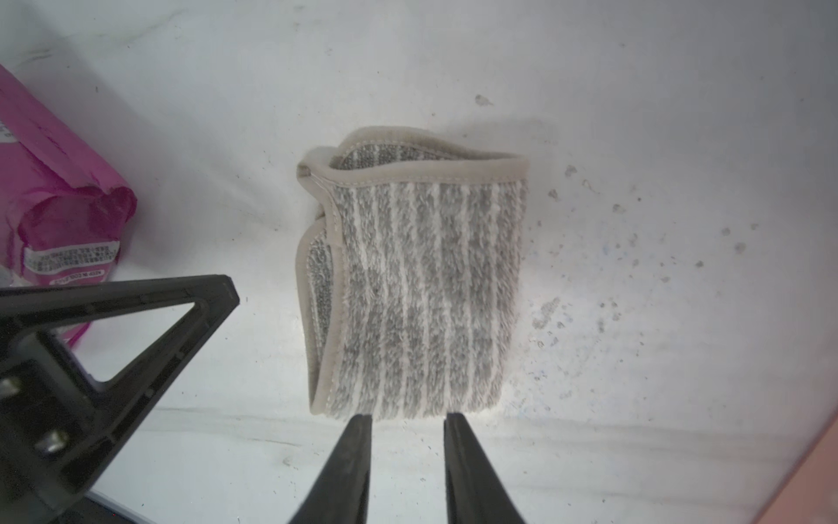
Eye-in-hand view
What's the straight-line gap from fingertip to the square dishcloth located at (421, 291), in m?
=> It's 0.078 m.
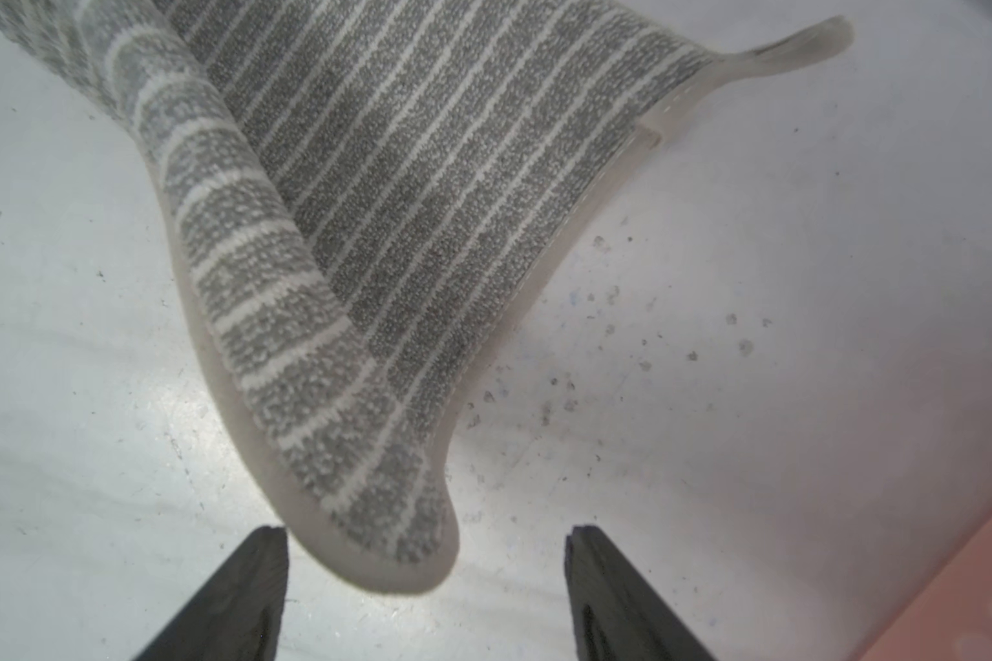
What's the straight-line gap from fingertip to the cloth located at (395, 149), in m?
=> It's 0.119 m.
